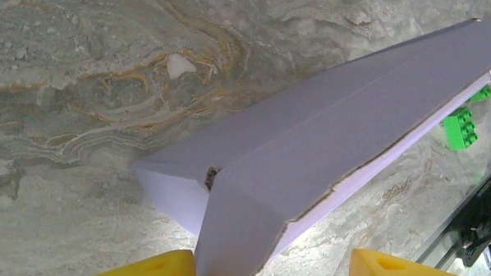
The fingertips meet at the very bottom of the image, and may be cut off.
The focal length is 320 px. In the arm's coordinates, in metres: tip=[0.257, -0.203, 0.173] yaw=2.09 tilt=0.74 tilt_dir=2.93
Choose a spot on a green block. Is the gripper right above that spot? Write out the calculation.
Green block: at (458, 126)
Going straight down, the gripper lands at: (156, 211)
Gap right in the picture ≈ 0.369 m
Gap up in the picture ≈ 0.087 m
Picture right, in the arm's axes = (cos(yaw), sin(yaw)) = (cos(2.09), sin(2.09)) = (-0.496, 0.868)
Picture up, in the arm's axes = (-sin(yaw), cos(yaw)) = (-0.868, -0.496)
Move = gap right × picture right + gap up × picture up = 0.369 × (-0.496, 0.868) + 0.087 × (-0.868, -0.496) = (-0.259, 0.277) m
New position = tip + move = (0.257, -0.203) + (-0.259, 0.277) = (-0.002, 0.074) m
Length of the move = √((-0.259)² + 0.277²) = 0.379 m
Lined up (within 0.02 m)? 0.379 ≥ 0.02, so no
